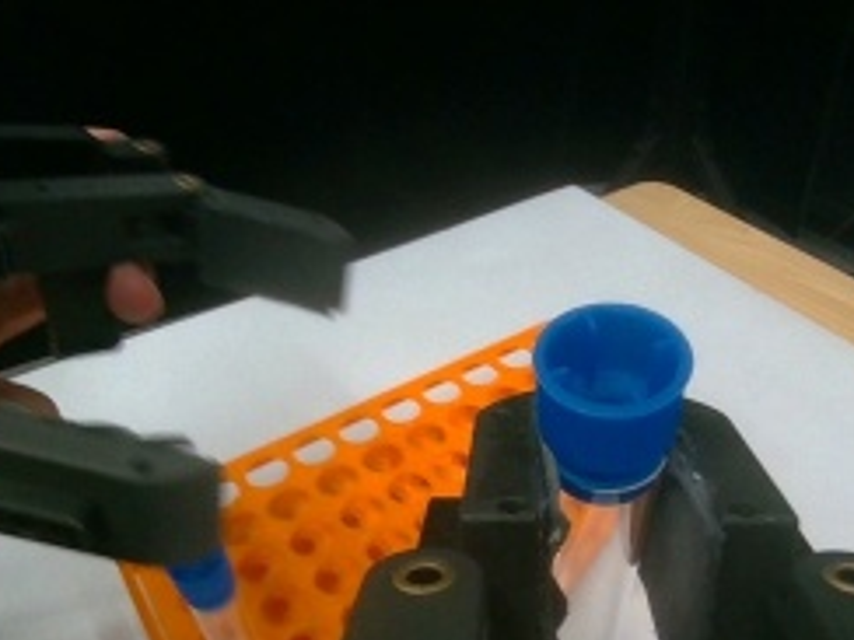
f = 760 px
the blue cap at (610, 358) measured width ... 1.2 centimetres.
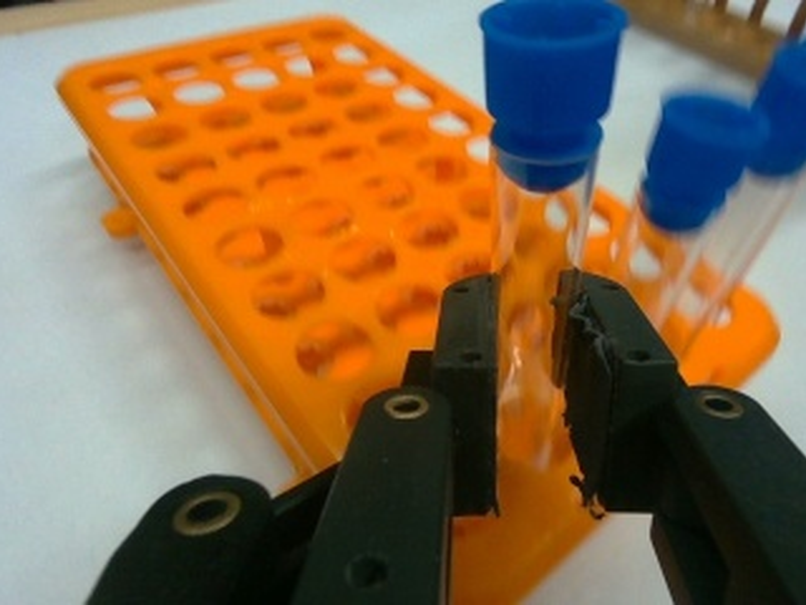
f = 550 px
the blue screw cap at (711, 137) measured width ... 1.4 centimetres.
